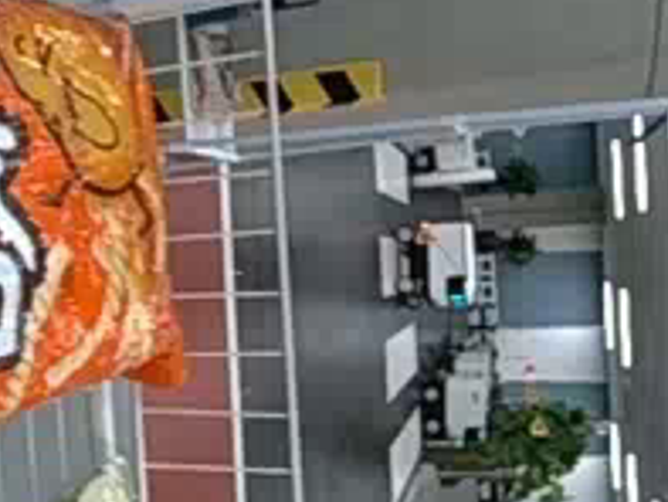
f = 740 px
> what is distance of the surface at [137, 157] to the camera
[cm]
27 centimetres.
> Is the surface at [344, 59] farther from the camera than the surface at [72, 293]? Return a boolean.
True
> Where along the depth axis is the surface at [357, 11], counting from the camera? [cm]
199 centimetres.
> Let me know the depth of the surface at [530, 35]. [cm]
191 centimetres.
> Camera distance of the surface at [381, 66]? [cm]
199 centimetres.
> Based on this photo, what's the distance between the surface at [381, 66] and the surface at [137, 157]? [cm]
178 centimetres.
